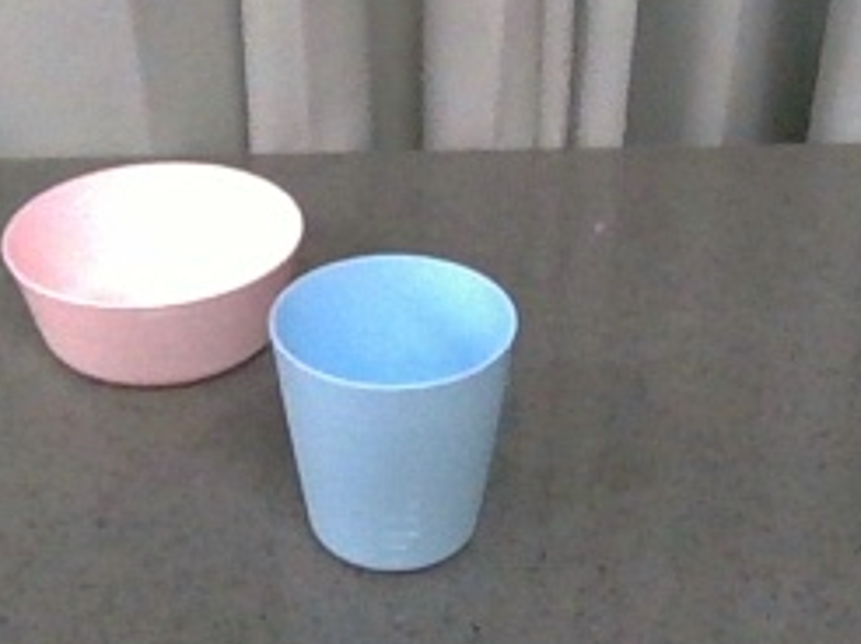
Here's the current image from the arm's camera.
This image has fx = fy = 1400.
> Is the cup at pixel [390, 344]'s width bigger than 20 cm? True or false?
False.
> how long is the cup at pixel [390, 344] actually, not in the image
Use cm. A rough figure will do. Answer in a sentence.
It comes to about 10 cm.
